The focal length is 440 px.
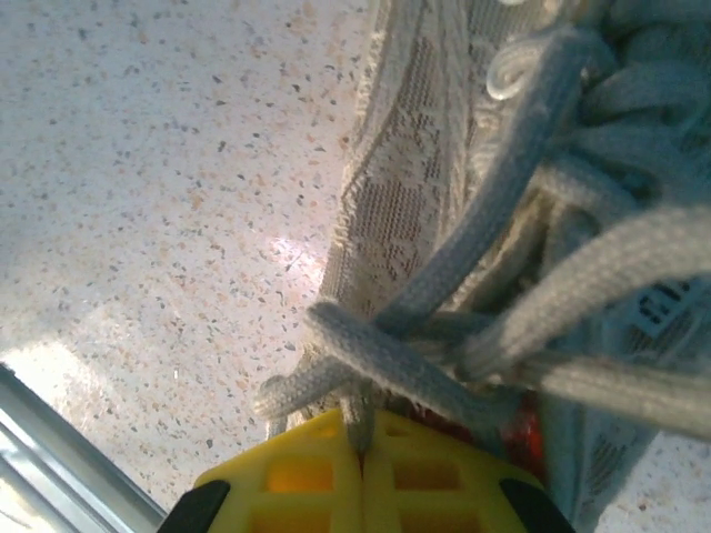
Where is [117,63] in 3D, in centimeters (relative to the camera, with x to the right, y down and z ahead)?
(-9.0, -7.8, 16.1)

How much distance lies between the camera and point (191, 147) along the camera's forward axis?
159 mm

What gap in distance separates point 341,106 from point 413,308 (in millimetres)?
93

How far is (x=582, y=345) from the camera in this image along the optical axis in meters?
0.06

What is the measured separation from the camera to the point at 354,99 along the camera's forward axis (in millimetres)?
132

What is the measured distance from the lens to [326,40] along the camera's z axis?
0.13m

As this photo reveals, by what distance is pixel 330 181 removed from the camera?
14.2 centimetres

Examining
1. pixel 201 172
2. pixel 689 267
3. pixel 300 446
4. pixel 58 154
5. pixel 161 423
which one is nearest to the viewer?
pixel 689 267

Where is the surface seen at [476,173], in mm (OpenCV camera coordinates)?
(20, -17, 74)

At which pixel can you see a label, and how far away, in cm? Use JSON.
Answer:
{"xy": [657, 313], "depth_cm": 6.8}

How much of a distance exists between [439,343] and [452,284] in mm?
11

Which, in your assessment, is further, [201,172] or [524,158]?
[201,172]

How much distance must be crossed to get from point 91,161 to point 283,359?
0.12 meters

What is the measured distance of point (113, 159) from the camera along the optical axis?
0.17 meters

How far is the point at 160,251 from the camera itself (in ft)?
0.58

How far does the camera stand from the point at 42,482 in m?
0.27

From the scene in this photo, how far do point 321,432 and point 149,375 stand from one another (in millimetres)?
154

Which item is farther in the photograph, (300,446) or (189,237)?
(189,237)
